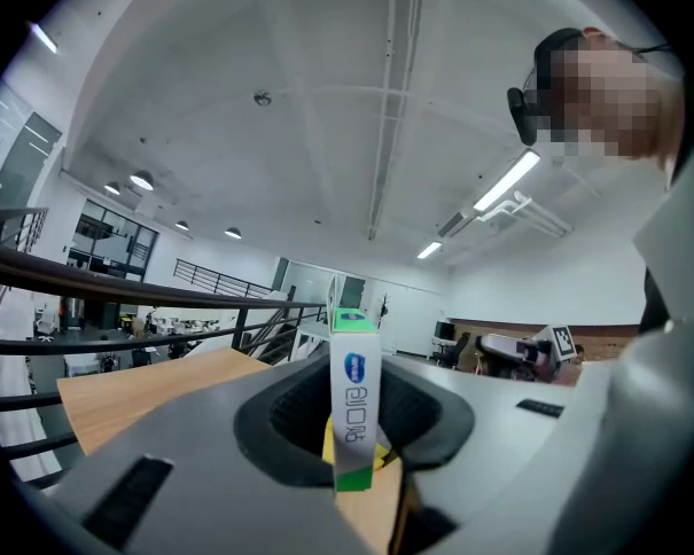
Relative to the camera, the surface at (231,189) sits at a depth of 3.81 metres.
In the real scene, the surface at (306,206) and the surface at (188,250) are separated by 5.43 metres, point to point.
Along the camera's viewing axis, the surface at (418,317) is 4.90 metres out.
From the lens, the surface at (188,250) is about 5.42 metres away.
